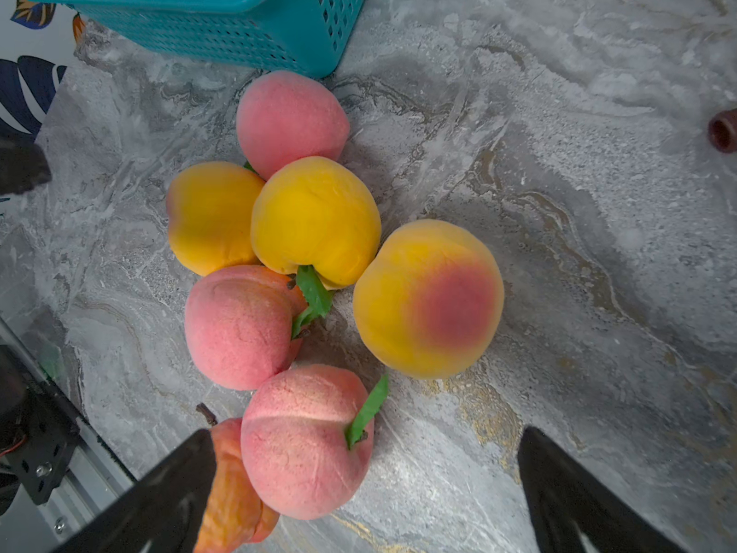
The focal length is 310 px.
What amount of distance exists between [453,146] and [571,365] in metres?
0.152

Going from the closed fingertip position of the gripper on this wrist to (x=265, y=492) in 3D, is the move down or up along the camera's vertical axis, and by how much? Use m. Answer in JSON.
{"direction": "down", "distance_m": 0.050}

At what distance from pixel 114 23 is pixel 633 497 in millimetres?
542

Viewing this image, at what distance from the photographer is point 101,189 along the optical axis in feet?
1.223

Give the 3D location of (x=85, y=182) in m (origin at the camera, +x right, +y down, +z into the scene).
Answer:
(-0.355, -0.110, 0.388)

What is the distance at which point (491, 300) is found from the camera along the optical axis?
145 mm

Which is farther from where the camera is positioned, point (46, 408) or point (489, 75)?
point (46, 408)

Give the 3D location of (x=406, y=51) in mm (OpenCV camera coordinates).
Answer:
(30, -170, 247)

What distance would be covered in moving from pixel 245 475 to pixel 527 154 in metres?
0.257

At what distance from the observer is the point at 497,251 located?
200 mm

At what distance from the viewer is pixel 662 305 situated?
6.50 inches

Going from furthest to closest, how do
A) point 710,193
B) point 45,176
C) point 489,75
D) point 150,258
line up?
point 150,258
point 489,75
point 710,193
point 45,176

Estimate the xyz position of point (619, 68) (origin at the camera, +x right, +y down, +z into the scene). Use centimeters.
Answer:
(15.6, -12.0, 18.9)

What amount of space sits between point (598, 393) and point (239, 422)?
21.7 cm

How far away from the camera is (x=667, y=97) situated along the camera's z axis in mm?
178

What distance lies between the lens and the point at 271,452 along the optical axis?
0.152 metres

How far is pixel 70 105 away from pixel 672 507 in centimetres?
71.8

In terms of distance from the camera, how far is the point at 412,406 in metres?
0.204

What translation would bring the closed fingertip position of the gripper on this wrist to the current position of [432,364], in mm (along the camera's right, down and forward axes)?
(28, -12, 45)

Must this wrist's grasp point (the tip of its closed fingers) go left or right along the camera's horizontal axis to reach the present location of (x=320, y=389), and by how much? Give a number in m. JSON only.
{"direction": "left", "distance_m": 0.026}

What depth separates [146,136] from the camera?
357 millimetres

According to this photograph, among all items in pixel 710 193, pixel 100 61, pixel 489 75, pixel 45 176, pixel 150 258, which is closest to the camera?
pixel 45 176

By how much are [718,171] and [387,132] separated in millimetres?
198

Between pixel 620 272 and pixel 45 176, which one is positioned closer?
pixel 45 176

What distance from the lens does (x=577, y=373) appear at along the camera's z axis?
17.4 cm

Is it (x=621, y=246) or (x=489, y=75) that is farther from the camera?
(x=489, y=75)

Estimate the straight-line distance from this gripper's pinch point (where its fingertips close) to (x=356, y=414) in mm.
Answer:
74
